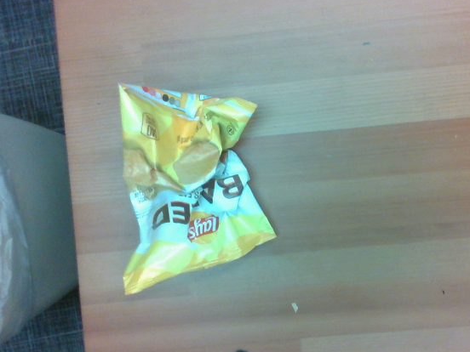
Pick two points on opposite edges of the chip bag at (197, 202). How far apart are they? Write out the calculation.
True size ≈ 13.6 cm
Edges: (195, 94), (199, 269)
Apparent size = √((199 − 195)² + (269 − 94)²) = 175 px
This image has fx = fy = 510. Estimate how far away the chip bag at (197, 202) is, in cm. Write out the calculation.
Distance = focal length × true size / apparent size = 510 × 13.6 / 175 = 39.6 cm
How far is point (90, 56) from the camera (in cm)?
43.7
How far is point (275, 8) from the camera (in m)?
0.436
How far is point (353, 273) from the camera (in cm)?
43.1
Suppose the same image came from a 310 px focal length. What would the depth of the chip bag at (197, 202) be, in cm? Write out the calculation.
Distance = focal length × true size / apparent size = 310 × 13.6 / 175 = 24.1 cm
